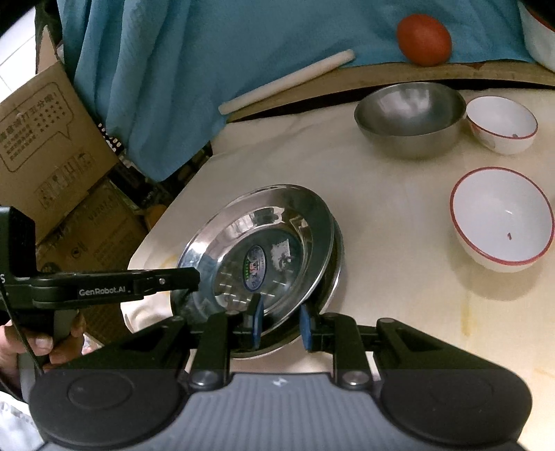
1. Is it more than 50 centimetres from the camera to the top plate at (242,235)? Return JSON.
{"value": false}
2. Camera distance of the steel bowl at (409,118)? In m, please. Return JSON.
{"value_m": 0.245}
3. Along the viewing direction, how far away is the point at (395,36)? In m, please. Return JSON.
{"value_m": 0.239}
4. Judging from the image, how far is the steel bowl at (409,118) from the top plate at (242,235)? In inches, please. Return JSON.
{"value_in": 9.0}
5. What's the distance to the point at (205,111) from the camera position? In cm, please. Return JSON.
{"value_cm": 37.6}
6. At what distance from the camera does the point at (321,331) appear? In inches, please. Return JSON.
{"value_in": 3.5}
